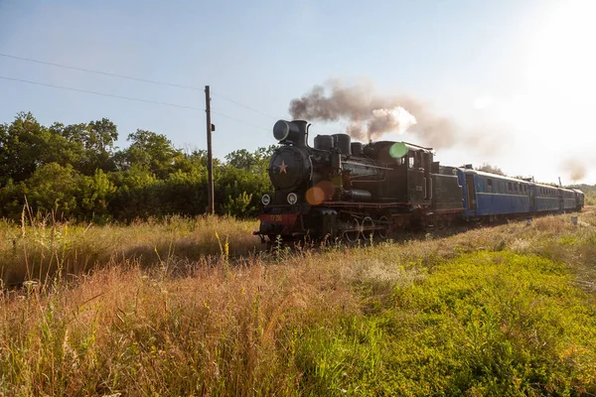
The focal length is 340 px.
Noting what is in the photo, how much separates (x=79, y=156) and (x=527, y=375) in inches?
1484

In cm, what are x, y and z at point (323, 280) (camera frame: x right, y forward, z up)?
(40, 527, -128)

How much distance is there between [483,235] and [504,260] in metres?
5.21

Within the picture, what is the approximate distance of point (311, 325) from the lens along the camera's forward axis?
11.6 ft

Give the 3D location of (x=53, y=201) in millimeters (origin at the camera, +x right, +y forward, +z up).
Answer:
(-15182, 20922, -216)

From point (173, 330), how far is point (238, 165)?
58.2m

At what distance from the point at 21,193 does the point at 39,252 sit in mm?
19763

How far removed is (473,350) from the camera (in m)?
3.15

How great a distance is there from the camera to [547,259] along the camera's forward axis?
23.5 ft

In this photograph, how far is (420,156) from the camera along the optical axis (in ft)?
43.0

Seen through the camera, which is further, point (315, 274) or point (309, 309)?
point (315, 274)

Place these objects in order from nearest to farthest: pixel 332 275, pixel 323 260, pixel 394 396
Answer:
pixel 394 396
pixel 332 275
pixel 323 260

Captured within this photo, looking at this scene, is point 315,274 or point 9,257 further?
point 9,257

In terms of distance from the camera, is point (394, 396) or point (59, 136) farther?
point (59, 136)

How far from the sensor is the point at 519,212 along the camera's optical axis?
23.1 metres

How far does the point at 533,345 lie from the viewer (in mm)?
3113

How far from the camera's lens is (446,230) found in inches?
588

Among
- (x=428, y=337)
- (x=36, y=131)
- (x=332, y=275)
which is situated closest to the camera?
(x=428, y=337)

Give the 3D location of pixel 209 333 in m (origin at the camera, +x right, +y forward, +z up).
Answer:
(-0.74, 2.82, -1.13)

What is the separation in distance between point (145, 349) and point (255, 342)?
35.9 inches

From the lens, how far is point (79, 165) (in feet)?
106

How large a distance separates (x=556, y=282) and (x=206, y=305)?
563 cm

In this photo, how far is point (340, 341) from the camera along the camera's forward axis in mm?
3176
